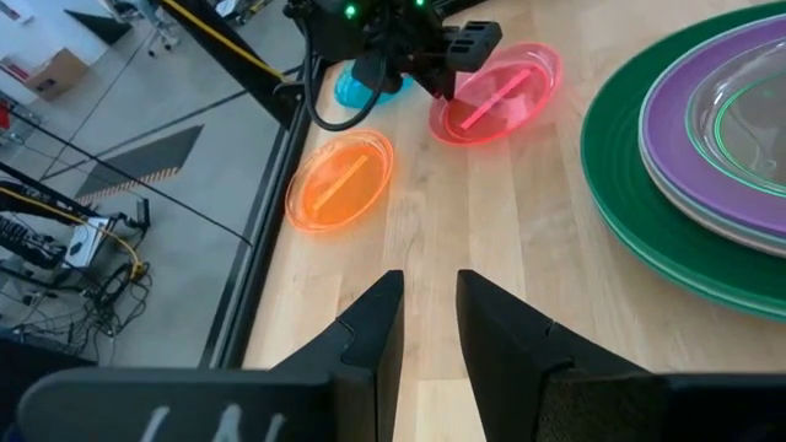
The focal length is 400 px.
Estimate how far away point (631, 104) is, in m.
0.31
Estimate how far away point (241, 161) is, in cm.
259.1
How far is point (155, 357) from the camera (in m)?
1.93
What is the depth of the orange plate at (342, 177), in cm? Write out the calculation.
True span ≈ 16.1 cm
Opposite edges: (295, 226), (383, 137)
Span in pixels = √((383 − 295)² + (226 − 137)²) = 125 px
Distance = focal length × true span / span in pixels = 400 × 16.1 / 125 = 51.5 cm
